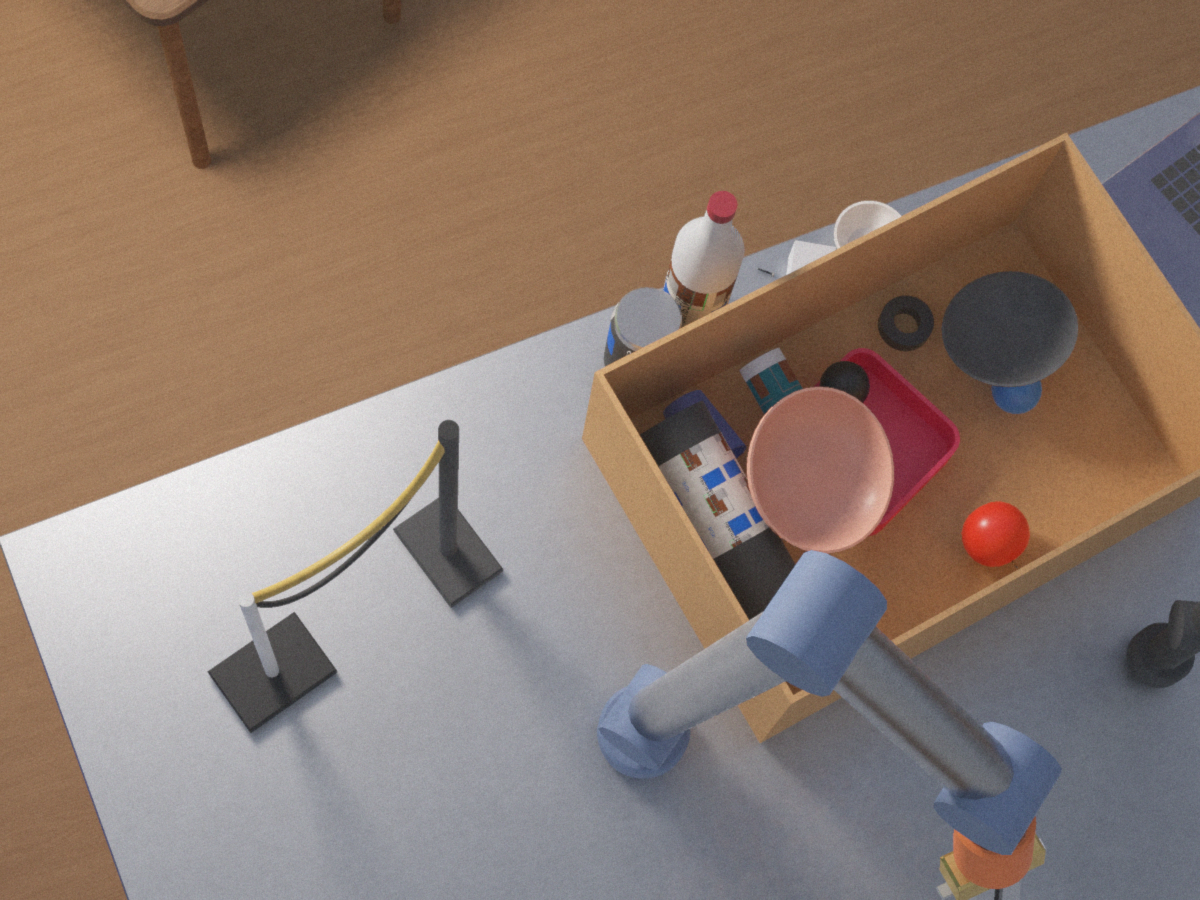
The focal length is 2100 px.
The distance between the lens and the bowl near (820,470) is eight feet.
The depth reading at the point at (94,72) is eleven feet.
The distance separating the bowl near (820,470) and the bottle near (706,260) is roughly one foot.
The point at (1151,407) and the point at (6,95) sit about six feet from each other.
